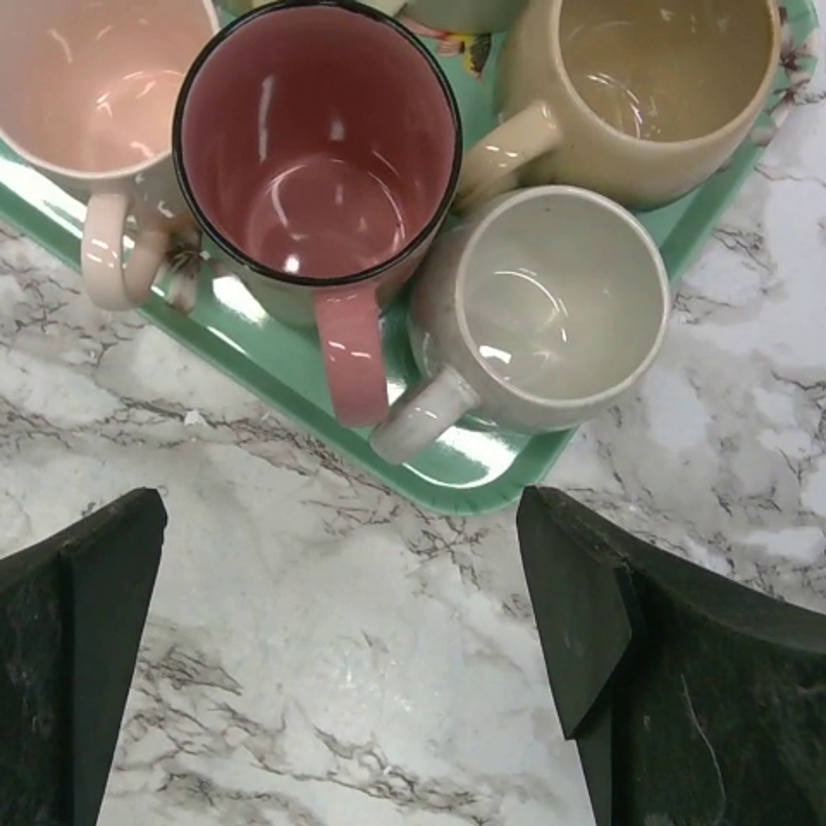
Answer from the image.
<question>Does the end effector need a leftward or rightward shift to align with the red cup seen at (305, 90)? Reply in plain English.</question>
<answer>My answer: left.</answer>
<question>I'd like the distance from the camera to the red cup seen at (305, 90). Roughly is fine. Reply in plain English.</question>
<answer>The depth is 23 cm.</answer>
